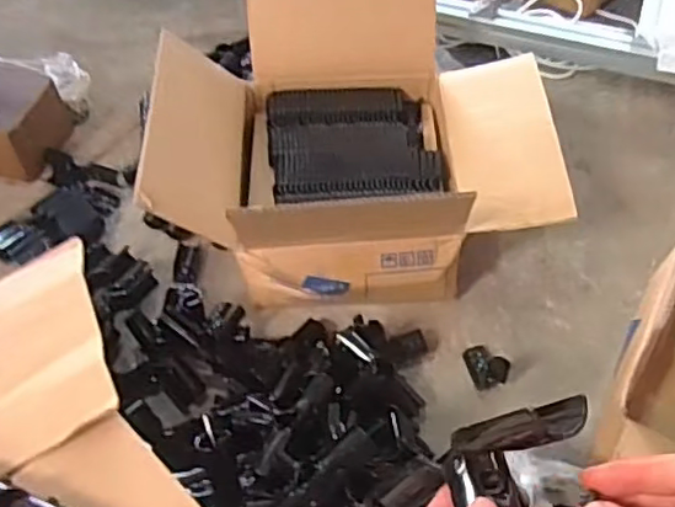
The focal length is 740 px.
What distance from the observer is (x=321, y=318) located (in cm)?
96.8

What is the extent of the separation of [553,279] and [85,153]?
72.2cm

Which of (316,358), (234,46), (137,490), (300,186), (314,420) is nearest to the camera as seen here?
(137,490)

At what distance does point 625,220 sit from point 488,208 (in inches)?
11.53

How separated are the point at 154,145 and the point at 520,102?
469 mm

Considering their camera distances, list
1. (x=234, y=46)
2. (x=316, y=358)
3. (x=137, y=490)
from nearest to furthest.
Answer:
(x=137, y=490) → (x=316, y=358) → (x=234, y=46)

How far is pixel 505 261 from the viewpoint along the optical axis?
3.372ft

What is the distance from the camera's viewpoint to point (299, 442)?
75.9cm

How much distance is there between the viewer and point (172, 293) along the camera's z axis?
3.245ft

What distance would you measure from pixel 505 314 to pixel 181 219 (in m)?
0.43

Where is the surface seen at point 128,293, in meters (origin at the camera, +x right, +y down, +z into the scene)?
(-0.268, 0.052, 0.979)

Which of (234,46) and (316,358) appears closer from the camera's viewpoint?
(316,358)

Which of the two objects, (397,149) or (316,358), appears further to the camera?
(397,149)

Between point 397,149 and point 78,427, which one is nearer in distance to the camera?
point 78,427

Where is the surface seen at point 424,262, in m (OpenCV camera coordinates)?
(0.108, 0.012, 0.900)

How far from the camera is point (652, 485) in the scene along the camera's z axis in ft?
1.05

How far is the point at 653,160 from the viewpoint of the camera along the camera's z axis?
1110 mm

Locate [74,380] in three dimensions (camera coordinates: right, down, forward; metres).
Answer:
(-0.252, 0.124, 0.733)

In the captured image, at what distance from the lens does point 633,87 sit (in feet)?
4.09

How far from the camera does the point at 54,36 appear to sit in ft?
4.46

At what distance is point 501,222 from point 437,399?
22.8 centimetres

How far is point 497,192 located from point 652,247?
29.5cm

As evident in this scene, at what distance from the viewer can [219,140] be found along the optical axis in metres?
0.95
